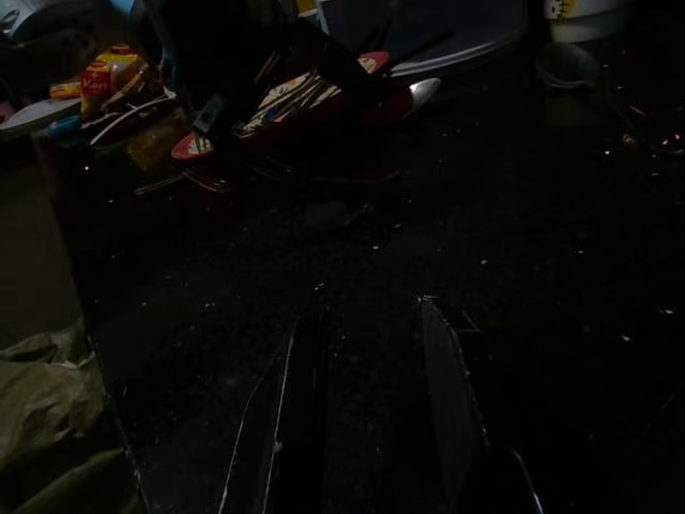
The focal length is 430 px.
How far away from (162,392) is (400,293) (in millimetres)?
104

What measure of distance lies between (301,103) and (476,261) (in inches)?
9.17

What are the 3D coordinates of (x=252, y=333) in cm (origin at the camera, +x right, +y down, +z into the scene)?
(-4.0, 3.8, 18.3)

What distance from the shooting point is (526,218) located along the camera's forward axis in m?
0.202

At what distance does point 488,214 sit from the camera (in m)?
0.213

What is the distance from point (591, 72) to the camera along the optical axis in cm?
33.3

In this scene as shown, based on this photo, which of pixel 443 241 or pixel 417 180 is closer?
pixel 443 241

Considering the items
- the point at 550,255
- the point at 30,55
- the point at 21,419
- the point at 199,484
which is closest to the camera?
the point at 199,484

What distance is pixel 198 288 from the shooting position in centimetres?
22.5

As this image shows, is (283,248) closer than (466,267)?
No

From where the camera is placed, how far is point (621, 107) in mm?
285

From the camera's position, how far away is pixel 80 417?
98.5 cm

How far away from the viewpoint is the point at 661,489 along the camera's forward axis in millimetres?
101

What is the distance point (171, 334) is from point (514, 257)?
0.158 meters

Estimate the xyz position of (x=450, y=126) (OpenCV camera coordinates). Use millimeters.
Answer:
(80, -89, 327)

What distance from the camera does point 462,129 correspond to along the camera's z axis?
31.6 centimetres

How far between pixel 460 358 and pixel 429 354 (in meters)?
0.029

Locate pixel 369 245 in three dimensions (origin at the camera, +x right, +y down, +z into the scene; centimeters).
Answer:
(1.3, 0.1, 21.6)

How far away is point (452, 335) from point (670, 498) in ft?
0.227

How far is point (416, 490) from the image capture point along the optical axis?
0.114 meters

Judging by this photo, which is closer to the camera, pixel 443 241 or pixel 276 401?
pixel 276 401

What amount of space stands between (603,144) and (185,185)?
311mm

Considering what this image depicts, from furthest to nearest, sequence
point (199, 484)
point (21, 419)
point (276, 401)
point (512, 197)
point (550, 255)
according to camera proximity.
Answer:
point (21, 419), point (512, 197), point (550, 255), point (199, 484), point (276, 401)
